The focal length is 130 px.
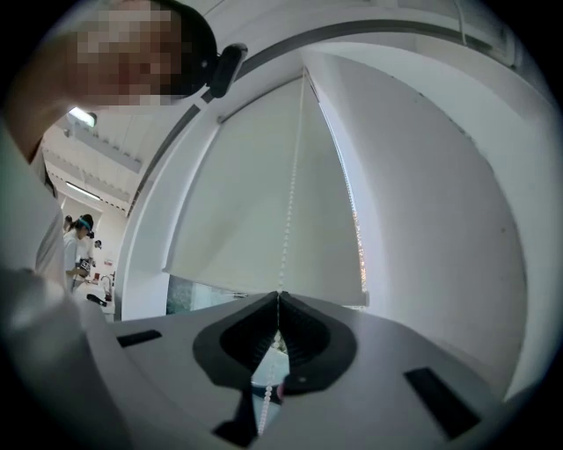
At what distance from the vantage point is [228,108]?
79.9cm

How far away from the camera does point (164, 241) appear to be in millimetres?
505

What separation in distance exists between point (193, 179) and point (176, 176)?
96mm

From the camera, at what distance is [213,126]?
78.9 cm

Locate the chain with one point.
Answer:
(290, 201)

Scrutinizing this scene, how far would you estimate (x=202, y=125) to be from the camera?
720mm

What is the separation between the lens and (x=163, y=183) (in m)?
0.522

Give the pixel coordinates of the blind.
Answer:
[237,201]

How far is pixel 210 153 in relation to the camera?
65.1 centimetres

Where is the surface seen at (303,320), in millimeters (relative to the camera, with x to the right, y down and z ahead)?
(12, 57, 70)

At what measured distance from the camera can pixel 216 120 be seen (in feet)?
2.682

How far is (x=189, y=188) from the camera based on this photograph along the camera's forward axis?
60.7 cm

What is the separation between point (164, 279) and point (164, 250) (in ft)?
0.453

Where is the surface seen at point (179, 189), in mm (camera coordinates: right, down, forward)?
(-553, -196, 593)
